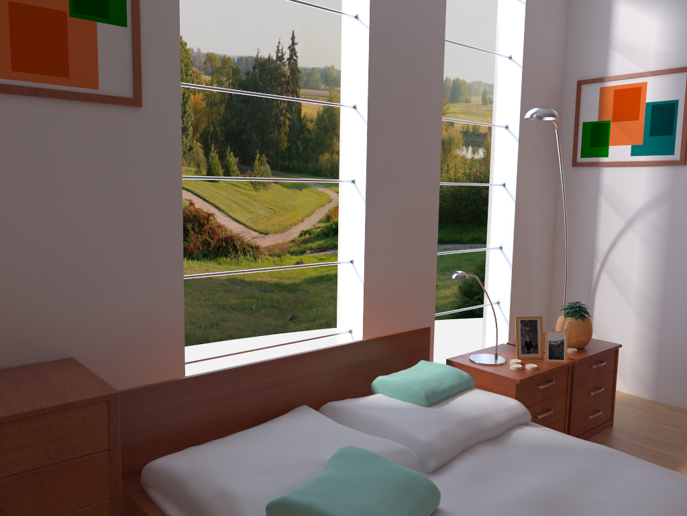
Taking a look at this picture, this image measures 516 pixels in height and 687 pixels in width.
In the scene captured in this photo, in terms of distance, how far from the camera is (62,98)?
72.0 inches

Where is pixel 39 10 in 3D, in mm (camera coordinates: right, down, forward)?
(-903, -736, 1770)

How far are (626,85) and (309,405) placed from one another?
259 centimetres

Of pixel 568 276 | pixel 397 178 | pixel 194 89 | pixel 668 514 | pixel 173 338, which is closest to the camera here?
pixel 668 514

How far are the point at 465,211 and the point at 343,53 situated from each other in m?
2.99

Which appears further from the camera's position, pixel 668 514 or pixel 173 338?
pixel 173 338

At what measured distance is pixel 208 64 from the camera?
4358 mm

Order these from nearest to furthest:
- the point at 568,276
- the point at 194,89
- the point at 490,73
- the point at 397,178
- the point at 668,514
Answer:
the point at 668,514 → the point at 397,178 → the point at 568,276 → the point at 194,89 → the point at 490,73

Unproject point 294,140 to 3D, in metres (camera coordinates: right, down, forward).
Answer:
(-0.40, -0.94, 4.79)

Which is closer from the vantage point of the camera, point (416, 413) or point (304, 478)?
point (304, 478)

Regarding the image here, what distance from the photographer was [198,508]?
1555mm

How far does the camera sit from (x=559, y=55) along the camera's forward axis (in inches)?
143

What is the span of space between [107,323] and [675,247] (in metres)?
2.92

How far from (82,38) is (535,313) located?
9.70ft

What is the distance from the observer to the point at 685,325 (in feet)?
10.7

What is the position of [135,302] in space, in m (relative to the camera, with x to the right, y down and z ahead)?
(-0.72, 0.15, 2.06)

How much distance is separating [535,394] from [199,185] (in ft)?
9.50

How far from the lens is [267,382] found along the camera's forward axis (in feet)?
7.04

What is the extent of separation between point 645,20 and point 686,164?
84 centimetres

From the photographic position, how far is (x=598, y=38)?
11.5 feet

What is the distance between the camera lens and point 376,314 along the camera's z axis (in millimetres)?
2831

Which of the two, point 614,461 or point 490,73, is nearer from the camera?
point 614,461

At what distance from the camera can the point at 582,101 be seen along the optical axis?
11.8 ft
